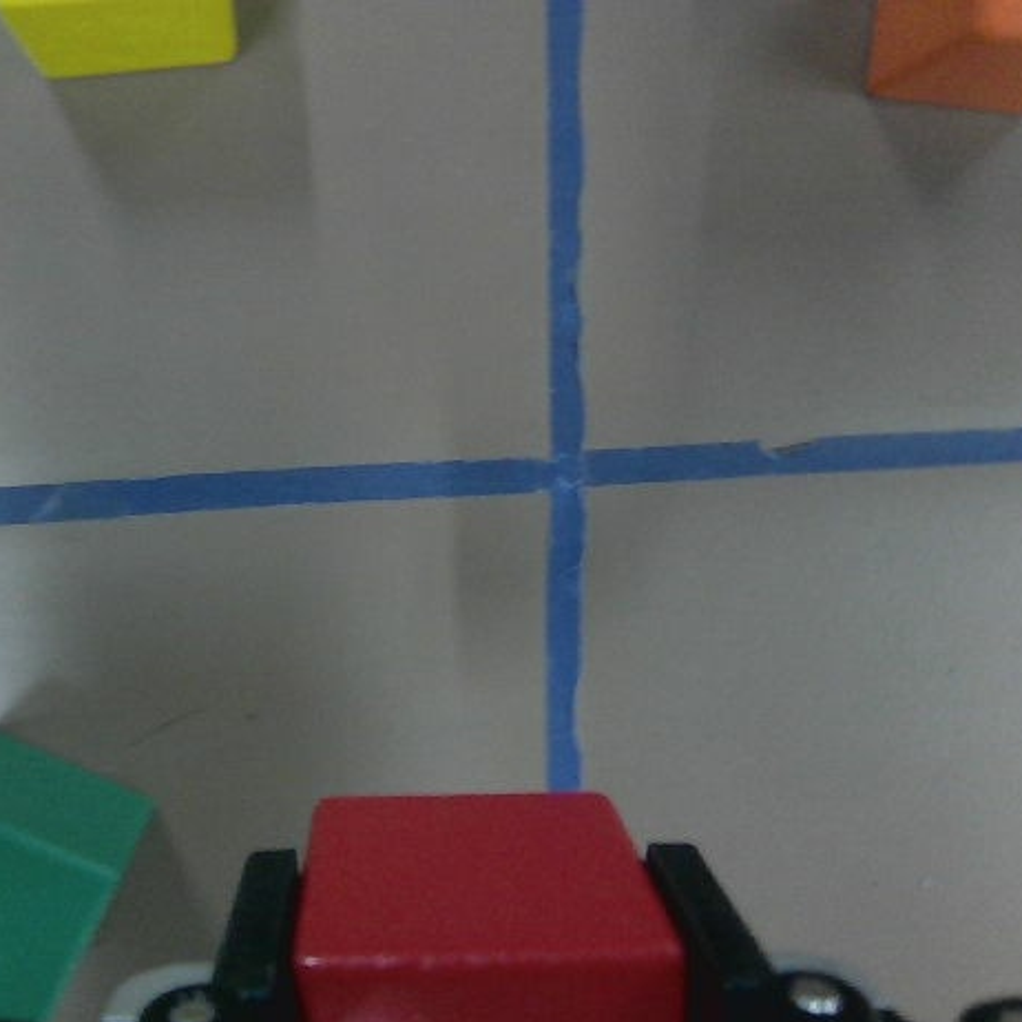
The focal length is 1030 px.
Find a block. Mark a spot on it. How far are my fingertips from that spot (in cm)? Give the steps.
Where the fingertips would meet: at (468, 903), depth ≈ 16.0 cm
Block: at (478, 927), depth ≈ 12.6 cm
Ahead = object depth - fingertip depth = 12.6 - 16.0 = -3.4 cm
Right of the fingertips ≈ -0.1 cm
Down from the fingertips ≈ -0.9 cm
Distance = sqrt(ahead^2 + right^2 + down^2) = sqrt((-3.4)^2 + (-0.1)^2 + (-0.9)^2) = 3.5 cm
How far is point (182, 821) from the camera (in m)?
0.280
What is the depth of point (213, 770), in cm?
28.0
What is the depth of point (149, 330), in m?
0.268
